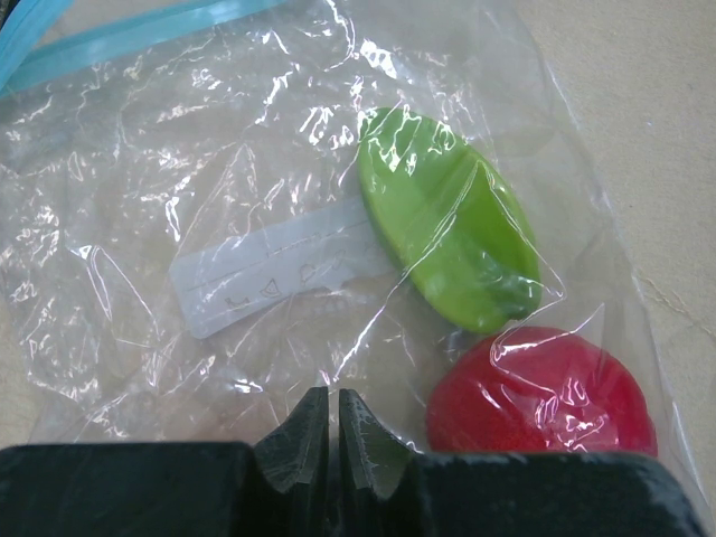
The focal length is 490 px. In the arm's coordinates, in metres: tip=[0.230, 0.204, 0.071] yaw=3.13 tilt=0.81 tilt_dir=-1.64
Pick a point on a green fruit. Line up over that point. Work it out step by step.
Green fruit: at (445, 212)
Where the gripper would land: (324, 368)
Offset right in the image ≈ 0.040 m
Offset up in the image ≈ 0.059 m
Image right, in the arm's axes = (cos(yaw), sin(yaw)) = (cos(3.13), sin(3.13)) = (-1.000, 0.012)
Image up, in the arm's axes = (-sin(yaw), cos(yaw)) = (-0.012, -1.000)
Move = offset right * image right + offset up * image up = 0.040 * (-1.000, 0.012) + 0.059 * (-0.012, -1.000) = (-0.041, -0.059) m
Goal = tip + move = (0.230, 0.204) + (-0.041, -0.059) = (0.189, 0.145) m
Distance to move = sqrt((-0.041)^2 + (-0.059)^2) = 0.072 m
Lined up already (within 0.02 m)? 0.072 >= 0.02, so no
